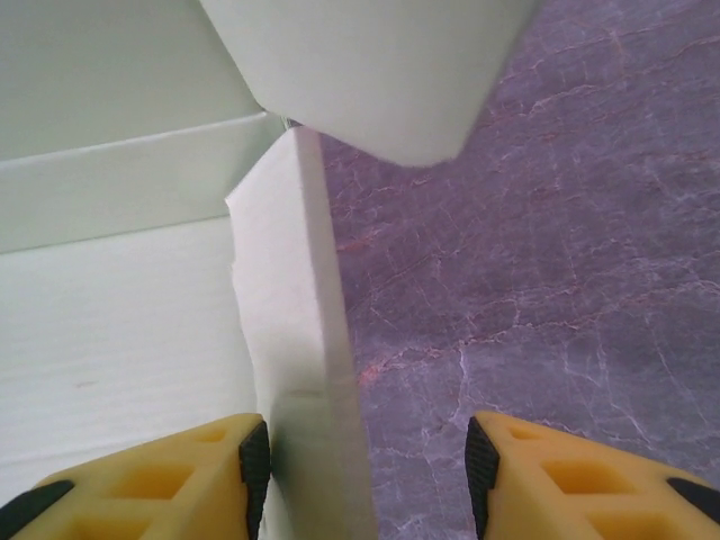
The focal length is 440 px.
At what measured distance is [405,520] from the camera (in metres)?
0.226

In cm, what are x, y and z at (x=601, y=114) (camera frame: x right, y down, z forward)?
(14.3, -9.2, 26.4)

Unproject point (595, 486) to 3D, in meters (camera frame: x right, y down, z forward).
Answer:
(0.037, 0.035, 0.069)

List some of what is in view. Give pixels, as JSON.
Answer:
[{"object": "upright card wall", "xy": [295, 339]}]

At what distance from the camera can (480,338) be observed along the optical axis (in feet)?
0.807

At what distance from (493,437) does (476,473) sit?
0.047ft

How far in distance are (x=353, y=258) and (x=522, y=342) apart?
0.457 ft

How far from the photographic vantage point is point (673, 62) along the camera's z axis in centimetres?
25.2

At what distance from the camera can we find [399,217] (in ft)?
1.043

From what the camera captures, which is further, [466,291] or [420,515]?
[466,291]

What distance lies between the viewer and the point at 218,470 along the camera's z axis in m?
0.067

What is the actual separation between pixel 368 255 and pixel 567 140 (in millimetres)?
149

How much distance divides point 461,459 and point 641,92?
0.761 ft

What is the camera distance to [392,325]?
28.2 centimetres

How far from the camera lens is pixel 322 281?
0.080 meters

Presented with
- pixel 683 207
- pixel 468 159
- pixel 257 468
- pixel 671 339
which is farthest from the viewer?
pixel 468 159

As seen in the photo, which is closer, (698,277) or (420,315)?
(698,277)

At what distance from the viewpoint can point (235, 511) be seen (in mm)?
73
